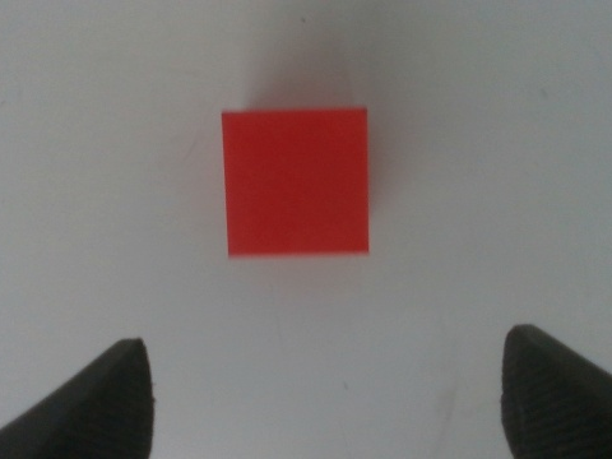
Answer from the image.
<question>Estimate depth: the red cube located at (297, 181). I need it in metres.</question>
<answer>0.187 m</answer>
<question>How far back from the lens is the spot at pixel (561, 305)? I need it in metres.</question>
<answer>0.247 m</answer>
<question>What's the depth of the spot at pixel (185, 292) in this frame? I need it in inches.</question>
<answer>9.8 in</answer>
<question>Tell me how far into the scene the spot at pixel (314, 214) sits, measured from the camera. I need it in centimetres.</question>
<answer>18.9 cm</answer>
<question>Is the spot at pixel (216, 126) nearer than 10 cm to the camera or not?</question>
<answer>no</answer>
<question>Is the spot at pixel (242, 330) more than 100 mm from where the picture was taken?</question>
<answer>yes</answer>
